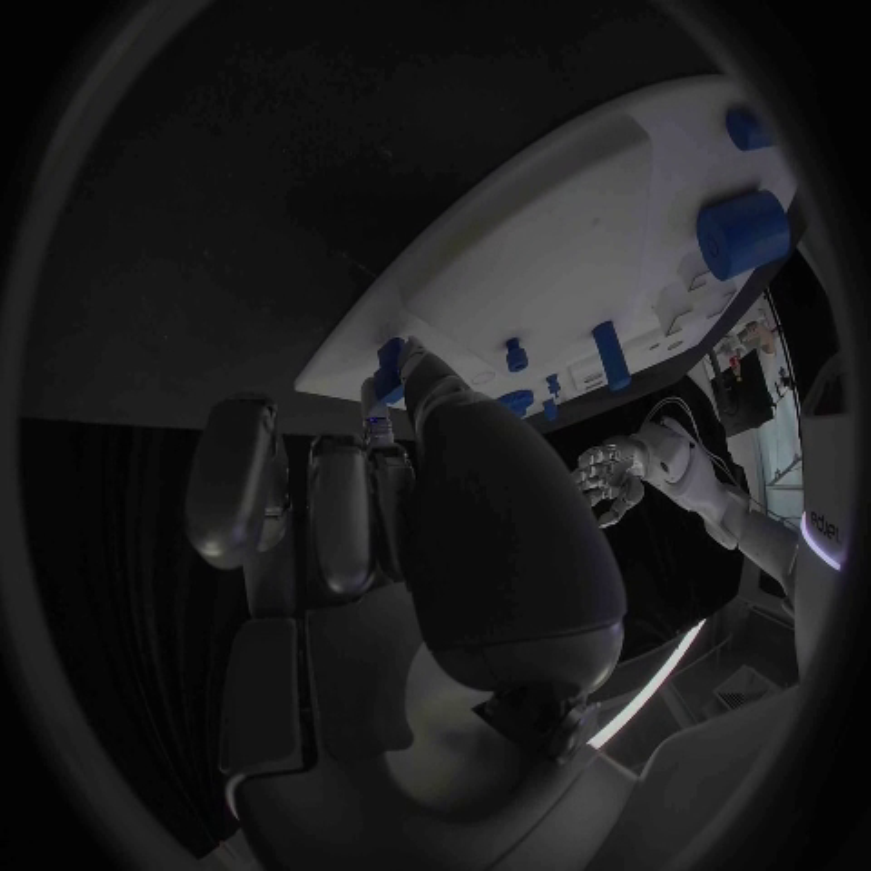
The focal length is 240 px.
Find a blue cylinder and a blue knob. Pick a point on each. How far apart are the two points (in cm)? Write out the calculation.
Blue cylinder: at (606, 336), depth ≈ 13.6 cm
Blue knob: at (518, 362), depth ≈ 13.9 cm
Difference in the image plane ≈ 7.1 cm
Depth difference = 13.9 - 13.6 = 0.3 cm
Straight-line distance = √(difference in the image plane² + depth difference²) = √(7.1² + 0.3²) = 7.1 cm
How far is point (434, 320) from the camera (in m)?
0.111
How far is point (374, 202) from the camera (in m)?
0.074
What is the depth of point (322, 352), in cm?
14.0
